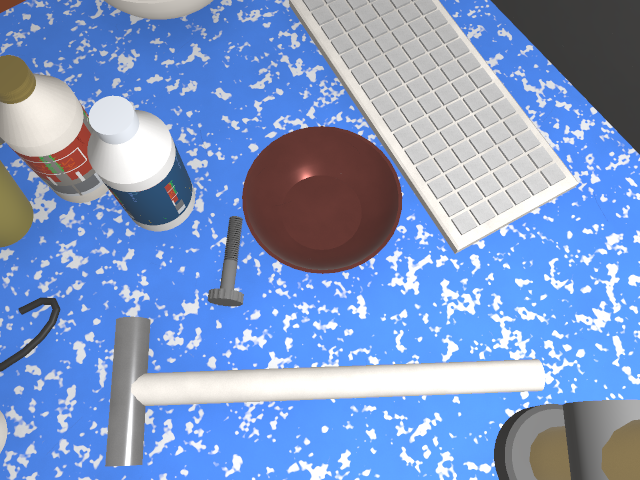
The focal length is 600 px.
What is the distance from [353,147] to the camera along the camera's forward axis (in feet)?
1.72

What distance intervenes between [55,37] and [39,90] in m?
0.20

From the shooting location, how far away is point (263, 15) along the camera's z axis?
23.73 inches

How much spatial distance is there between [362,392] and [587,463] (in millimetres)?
172

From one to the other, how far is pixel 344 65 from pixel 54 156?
0.27 m

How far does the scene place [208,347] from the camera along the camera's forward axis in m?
0.49

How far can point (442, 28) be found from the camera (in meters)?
0.58

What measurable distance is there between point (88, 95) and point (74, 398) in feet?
0.92

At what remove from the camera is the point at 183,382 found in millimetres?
458

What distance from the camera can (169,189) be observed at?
46.7 centimetres

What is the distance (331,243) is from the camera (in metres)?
0.52

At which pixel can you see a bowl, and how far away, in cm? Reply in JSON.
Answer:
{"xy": [322, 199], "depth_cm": 53.3}

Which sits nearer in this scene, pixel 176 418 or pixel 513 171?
pixel 176 418

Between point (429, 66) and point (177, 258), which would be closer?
point (177, 258)

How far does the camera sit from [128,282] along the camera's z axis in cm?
50.9

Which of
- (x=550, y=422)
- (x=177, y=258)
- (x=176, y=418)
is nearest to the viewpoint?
(x=550, y=422)

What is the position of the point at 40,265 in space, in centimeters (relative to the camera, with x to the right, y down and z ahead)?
(-23.8, 2.2, 51.3)

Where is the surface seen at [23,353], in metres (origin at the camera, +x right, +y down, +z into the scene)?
(-0.238, 0.091, 0.482)
